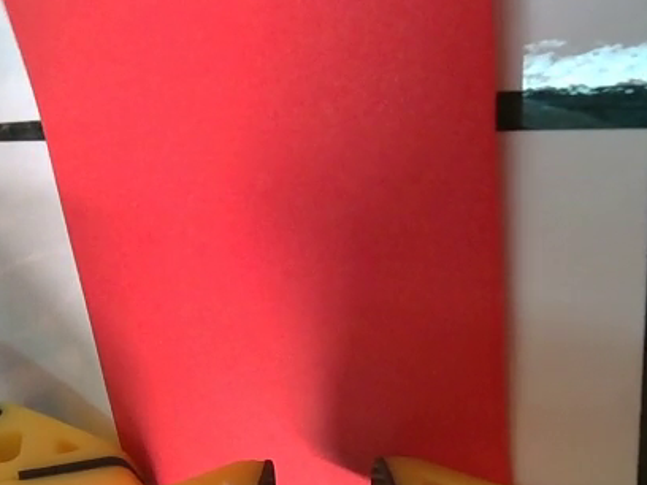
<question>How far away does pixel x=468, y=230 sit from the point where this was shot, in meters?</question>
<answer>0.071 meters</answer>
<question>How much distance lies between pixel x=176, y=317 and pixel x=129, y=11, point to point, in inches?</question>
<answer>2.1 inches</answer>
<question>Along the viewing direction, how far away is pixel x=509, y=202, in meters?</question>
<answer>0.067 meters</answer>
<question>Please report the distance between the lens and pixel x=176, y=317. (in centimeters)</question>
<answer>11.4 centimeters</answer>
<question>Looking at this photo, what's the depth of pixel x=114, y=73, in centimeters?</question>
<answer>10.2 centimeters</answer>
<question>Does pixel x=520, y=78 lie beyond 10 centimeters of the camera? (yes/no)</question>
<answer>no</answer>
